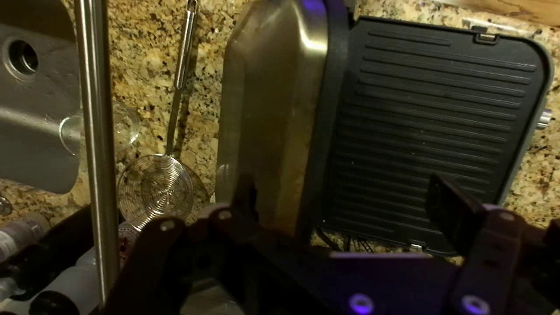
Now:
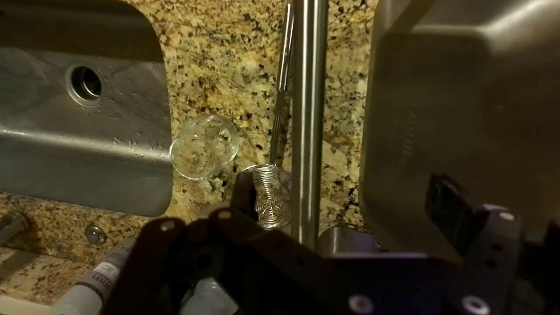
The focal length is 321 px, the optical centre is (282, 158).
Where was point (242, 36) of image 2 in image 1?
[148, 33]
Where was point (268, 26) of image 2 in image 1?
[172, 27]
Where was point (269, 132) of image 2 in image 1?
[168, 125]
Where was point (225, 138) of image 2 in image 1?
[129, 126]
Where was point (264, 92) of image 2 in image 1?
[166, 87]
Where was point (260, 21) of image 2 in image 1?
[165, 22]
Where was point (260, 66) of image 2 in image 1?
[164, 63]
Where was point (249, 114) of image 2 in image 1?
[152, 106]
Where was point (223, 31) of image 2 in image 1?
[132, 26]
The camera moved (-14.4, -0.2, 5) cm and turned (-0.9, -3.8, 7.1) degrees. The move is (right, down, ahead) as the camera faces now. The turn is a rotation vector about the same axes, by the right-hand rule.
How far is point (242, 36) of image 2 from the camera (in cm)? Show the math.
Same point in image 1: (148, 33)
Lens distortion: small
With the camera's turn undone = (148, 33) rotated by (0.9, 3.8, -7.1) degrees = (157, 46)
Shift in x = 157 − 242 = -85 px
Pixels from centre = 157 − 282 = -125 px
Depth = (focal length × move right − pixels from centre × move ahead) ÷ shift = (321 × (-14.4) − (-125) × 5) ÷ (-85) = (-4622.4 − (-625)) ÷ (-85) = -3997.4 ÷ (-85) = 47.0 cm
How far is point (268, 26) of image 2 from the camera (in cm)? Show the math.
Same point in image 1: (172, 27)
Lens distortion: small
With the camera's turn undone = (172, 27) rotated by (0.9, 3.8, -7.1) degrees = (179, 37)
Shift in x = 179 − 268 = -89 px
Pixels from centre = 179 − 282 = -103 px
Depth = (focal length × move right − pixels from centre × move ahead) ÷ shift = (321 × (-14.4) − (-103) × 5) ÷ (-89) = (-4622.4 − (-515)) ÷ (-89) = -4107.4 ÷ (-89) = 46.2 cm
